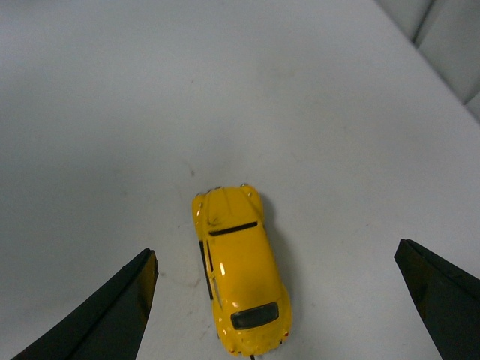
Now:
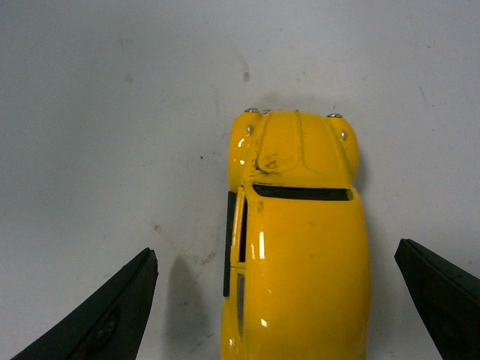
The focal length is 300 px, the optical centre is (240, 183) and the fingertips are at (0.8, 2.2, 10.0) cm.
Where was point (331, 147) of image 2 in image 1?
[244, 202]
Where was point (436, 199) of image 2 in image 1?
[317, 211]
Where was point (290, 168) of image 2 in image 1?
[225, 219]
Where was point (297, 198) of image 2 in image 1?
[230, 232]
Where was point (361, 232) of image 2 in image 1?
[265, 240]
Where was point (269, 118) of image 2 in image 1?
[209, 195]
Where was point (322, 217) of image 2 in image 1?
[243, 237]
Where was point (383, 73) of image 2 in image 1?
[270, 150]
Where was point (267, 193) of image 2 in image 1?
[216, 234]
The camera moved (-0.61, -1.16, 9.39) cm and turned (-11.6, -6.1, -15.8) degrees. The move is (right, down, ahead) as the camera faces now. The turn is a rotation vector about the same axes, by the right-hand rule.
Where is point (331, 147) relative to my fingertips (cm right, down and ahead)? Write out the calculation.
Same point in image 1: (244, 202)
Lens distortion: small
Without the rotation = (244, 202) rotated by (11.6, 6.1, 15.8) degrees = (279, 146)
Shift in x = 279 - 331 = -52 px
Pixels from centre = 279 - 240 = 39 px
Depth = (focal length * move right - pixels from centre * move ahead) / shift = (300 * (-0.61) - 39 * 9.39) / (-52) = (-183 - 366.21) / (-52) = -549.21 / (-52) = 10.6 cm
Right of the camera = (x - centre x) * depth / focal length = (331 - 240) * 10.6 / 300 = 3.2 cm
Down from the camera = (y - centre y) * depth / focal length = (147 - 183) * 10.6 / 300 = -1.3 cm
Offset = (right, down, depth) - fingertips = (3.2, -1.3, 10.6) - (0.8, 2.2, 10.0) = (2.4, -3.5, 0.6) cm
Between the fingers? no
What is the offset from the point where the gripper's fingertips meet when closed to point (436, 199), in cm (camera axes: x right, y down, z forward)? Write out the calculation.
Same point in image 1: (317, 211)
Lens distortion: small
Without the rotation = (317, 211) rotated by (11.6, 6.1, 15.8) degrees = (349, 176)
Shift in x = 349 - 436 = -87 px
Pixels from centre = 349 - 240 = 109 px
Depth = (focal length * move right - pixels from centre * move ahead) / shift = (300 * (-0.61) - 109 * 9.39) / (-87) = (-183 - 1023.51) / (-87) = -1206.51 / (-87) = 13.9 cm
Right of the camera = (x - centre x) * depth / focal length = (436 - 240) * 13.9 / 300 = 9.1 cm
Down from the camera = (y - centre y) * depth / focal length = (199 - 183) * 13.9 / 300 = 0.7 cm
Offset = (right, down, depth) - fingertips = (9.1, 0.7, 13.9) - (0.8, 2.2, 10.0) = (8.3, -1.5, 3.9) cm
Between the fingers? no
